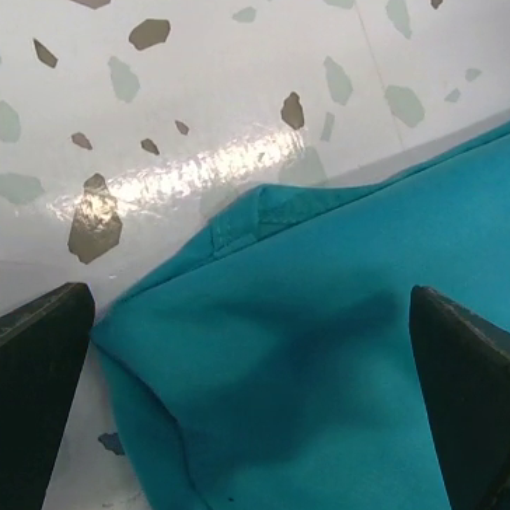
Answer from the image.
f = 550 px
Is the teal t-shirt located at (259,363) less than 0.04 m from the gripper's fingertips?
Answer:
yes
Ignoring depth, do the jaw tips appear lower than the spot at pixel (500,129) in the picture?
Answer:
yes
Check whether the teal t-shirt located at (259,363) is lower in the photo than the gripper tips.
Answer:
yes
